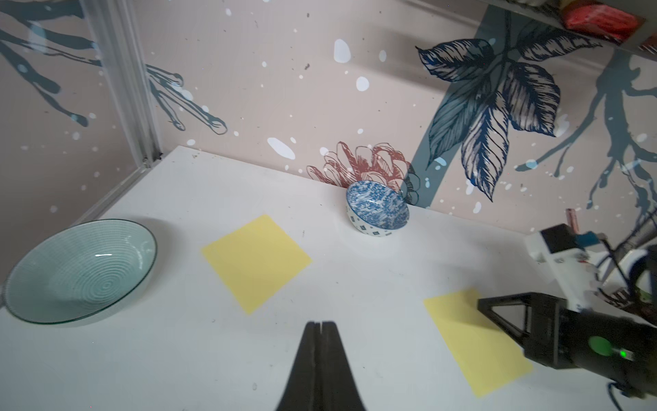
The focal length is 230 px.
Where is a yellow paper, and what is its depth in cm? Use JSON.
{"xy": [256, 259], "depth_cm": 34.6}
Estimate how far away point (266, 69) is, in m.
0.404
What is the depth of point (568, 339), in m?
0.236
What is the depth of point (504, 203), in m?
0.552
